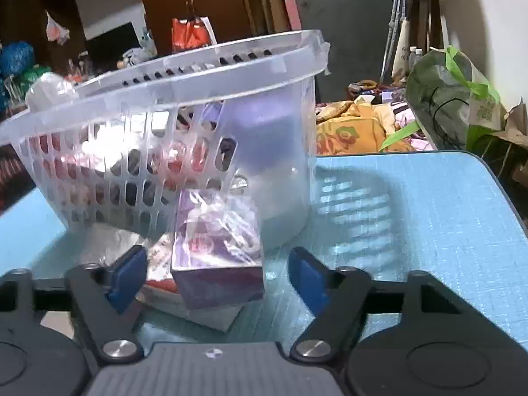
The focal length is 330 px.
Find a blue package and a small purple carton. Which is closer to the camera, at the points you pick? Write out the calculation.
Blue package: pixel (17, 56), depth ≈ 261.9 cm
Small purple carton: pixel (219, 258), depth ≈ 11.9 cm
Depths: 11.9 < 261.9
Answer: small purple carton
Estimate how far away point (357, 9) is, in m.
2.14
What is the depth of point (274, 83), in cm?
15.5
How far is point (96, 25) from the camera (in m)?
3.01
